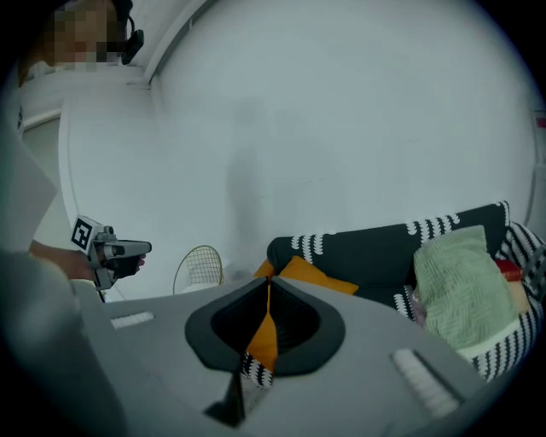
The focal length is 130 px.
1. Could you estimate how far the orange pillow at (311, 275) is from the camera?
63.4 cm.
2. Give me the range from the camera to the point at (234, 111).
64.0 cm.
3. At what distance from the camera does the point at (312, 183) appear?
65.8 cm.
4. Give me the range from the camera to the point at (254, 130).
65.0 cm.
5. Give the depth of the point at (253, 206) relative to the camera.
86.0 cm.
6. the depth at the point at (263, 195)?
80.5 cm.
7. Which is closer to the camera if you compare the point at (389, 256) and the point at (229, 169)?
The point at (389, 256).
